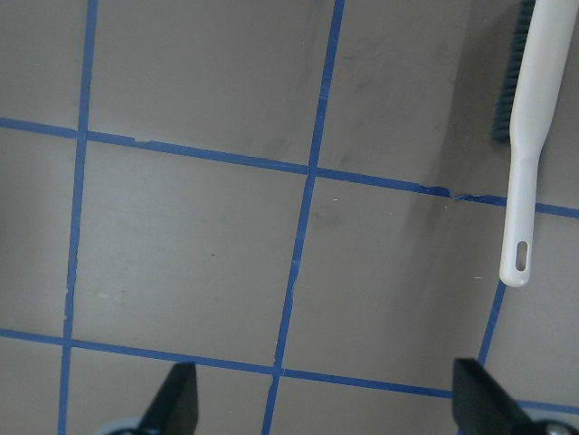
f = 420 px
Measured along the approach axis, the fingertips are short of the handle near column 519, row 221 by 0.23 metres.
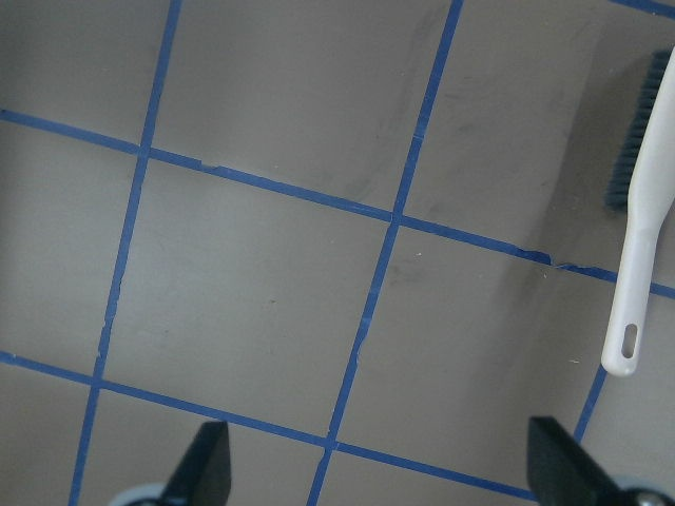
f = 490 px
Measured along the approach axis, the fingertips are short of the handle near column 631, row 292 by 0.23 metres.
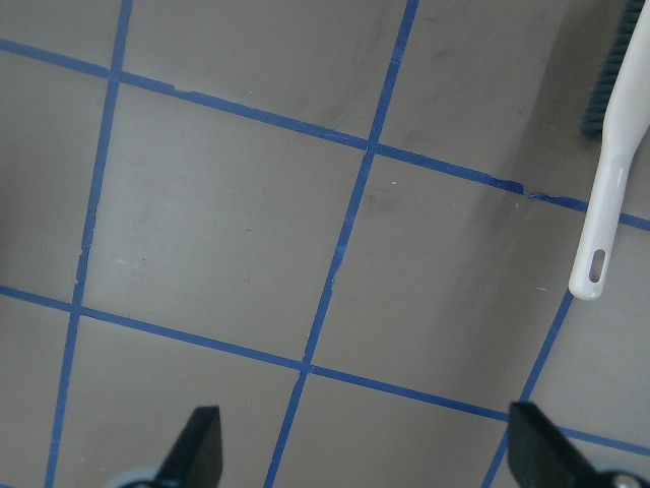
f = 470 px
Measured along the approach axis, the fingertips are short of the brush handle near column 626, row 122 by 0.24 metres.
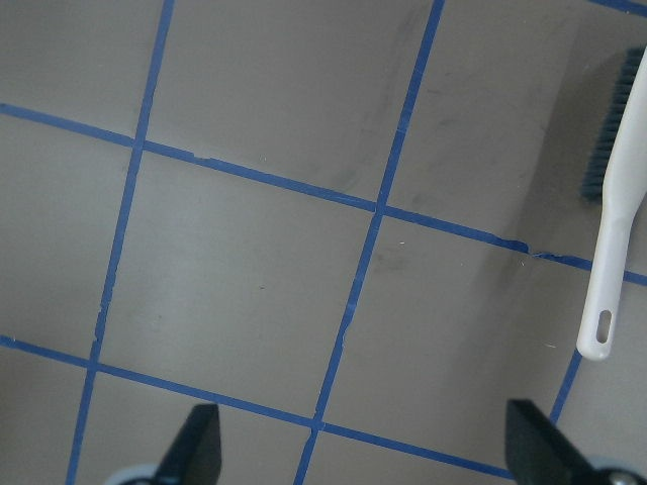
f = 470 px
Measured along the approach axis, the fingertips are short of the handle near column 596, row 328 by 0.23 metres.
